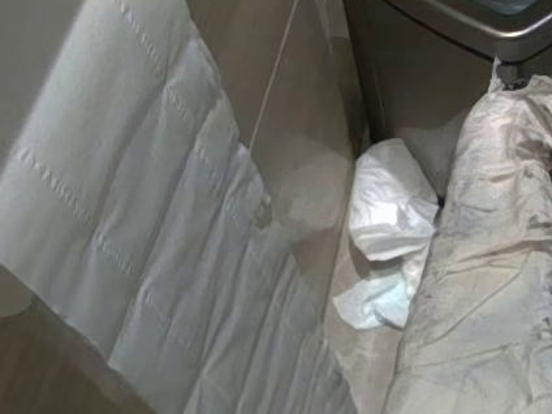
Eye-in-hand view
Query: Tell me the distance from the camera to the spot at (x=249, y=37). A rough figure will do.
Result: 23 in
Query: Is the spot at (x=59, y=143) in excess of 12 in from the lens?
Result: No
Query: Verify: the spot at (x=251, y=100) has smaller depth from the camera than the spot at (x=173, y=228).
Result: No
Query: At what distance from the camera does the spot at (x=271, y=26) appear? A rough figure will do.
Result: 25 in
